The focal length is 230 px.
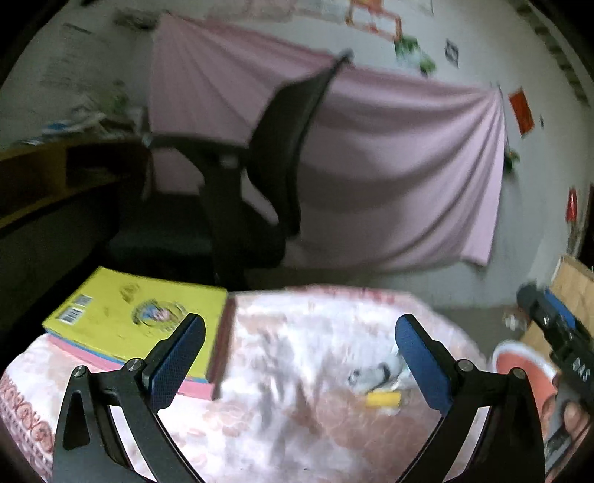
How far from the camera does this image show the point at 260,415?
134 mm

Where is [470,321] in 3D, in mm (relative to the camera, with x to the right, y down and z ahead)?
(1210, 496, 1209)

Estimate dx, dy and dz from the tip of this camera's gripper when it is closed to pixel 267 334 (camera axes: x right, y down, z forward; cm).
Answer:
(-3.0, 4.8, 8.3)

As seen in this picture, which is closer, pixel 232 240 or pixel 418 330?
pixel 418 330

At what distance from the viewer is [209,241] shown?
40.9cm

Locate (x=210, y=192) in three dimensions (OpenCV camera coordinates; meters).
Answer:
(-0.139, -0.092, 0.336)

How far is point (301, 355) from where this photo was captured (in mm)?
200

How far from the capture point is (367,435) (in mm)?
128

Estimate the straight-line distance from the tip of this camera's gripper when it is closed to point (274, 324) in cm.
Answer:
10.8

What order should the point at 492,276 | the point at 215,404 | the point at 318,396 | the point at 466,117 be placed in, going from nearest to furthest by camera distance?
the point at 215,404 → the point at 318,396 → the point at 466,117 → the point at 492,276

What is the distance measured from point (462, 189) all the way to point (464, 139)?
0.28m

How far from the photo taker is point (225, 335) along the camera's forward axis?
0.21 m

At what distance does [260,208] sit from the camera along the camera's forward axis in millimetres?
863

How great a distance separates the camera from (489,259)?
3.899 ft

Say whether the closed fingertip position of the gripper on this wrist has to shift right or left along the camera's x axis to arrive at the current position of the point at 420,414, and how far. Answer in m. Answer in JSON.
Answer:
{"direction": "right", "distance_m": 0.113}

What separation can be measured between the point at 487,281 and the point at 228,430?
74.14 inches

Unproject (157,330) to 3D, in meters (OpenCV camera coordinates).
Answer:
(-0.135, 0.076, 0.179)

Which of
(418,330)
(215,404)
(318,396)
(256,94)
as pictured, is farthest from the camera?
(256,94)

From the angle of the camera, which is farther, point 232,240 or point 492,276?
point 492,276

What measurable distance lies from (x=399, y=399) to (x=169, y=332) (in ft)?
0.70

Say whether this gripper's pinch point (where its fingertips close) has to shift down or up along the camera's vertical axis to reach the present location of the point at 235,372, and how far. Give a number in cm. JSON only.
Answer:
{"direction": "down", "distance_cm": 6.8}

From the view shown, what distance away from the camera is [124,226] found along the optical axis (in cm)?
41.4

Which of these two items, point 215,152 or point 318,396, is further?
point 215,152

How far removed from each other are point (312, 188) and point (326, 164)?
11.4 cm

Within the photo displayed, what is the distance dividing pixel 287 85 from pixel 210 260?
0.64 m

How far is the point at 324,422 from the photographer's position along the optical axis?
140 millimetres

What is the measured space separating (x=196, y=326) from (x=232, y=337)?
11.9cm
